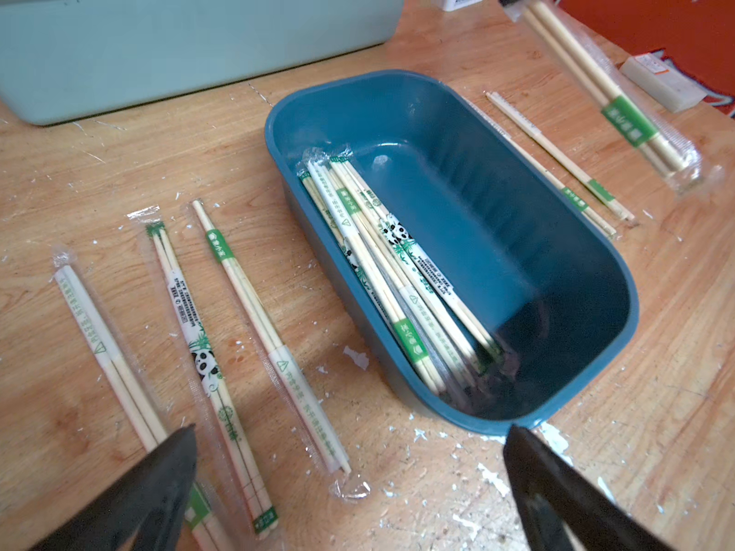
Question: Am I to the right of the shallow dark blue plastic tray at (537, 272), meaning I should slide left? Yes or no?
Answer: no

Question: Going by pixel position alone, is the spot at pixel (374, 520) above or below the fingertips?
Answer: In the image, the spot at pixel (374, 520) is below the fingertips.

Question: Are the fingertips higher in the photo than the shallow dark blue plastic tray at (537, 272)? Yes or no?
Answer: No.

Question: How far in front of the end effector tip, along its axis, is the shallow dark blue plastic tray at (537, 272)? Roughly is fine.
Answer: About 15 cm along the axis.

